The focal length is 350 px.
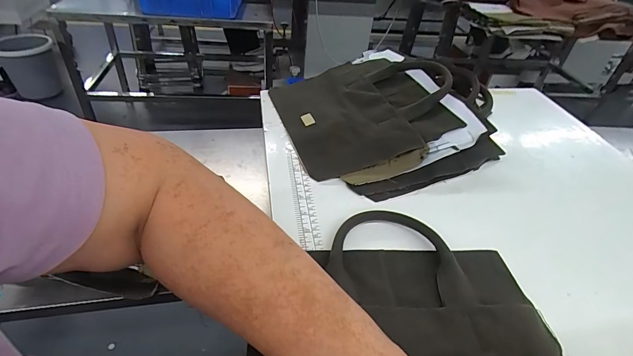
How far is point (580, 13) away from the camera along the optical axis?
1.620 metres

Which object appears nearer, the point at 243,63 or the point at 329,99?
the point at 329,99

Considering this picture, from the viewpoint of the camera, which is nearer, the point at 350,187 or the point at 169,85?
the point at 350,187

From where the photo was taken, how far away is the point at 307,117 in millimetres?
515

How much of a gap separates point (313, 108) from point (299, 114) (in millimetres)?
23

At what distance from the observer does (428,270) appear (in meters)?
0.336

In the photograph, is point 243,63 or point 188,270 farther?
point 243,63

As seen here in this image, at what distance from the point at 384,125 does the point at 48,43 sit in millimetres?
2110

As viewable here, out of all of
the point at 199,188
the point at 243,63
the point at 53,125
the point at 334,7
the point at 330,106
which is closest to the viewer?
the point at 53,125

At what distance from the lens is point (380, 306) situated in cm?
29.8

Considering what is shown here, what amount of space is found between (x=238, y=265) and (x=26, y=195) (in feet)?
0.390

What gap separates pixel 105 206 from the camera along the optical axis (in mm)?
215

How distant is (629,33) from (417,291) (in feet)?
6.544

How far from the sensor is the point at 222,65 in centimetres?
211.0

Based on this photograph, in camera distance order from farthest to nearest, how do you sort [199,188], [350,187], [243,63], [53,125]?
[243,63], [350,187], [199,188], [53,125]

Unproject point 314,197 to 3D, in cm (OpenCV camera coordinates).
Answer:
(-0.2, 2.3, 41.3)

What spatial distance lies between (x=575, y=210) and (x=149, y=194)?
49.2 cm

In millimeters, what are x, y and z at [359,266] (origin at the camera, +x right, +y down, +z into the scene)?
(40, 83, 331)

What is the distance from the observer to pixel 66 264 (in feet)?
0.752

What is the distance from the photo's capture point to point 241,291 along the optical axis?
22.8 centimetres

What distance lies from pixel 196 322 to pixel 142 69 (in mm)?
1519

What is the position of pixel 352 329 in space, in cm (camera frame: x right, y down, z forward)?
(2.3, 9.7, 22.5)

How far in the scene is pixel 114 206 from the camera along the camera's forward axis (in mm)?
218
